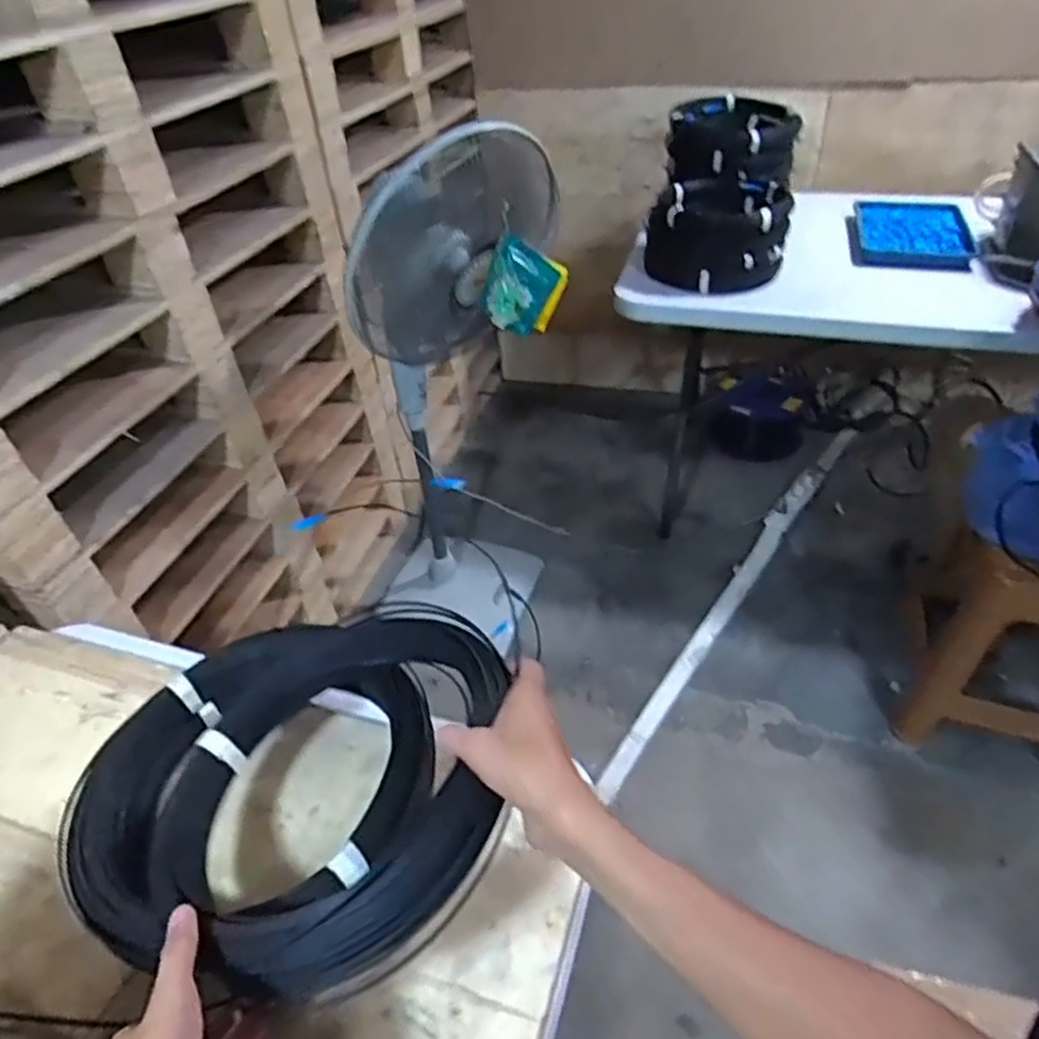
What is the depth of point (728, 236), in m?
1.524
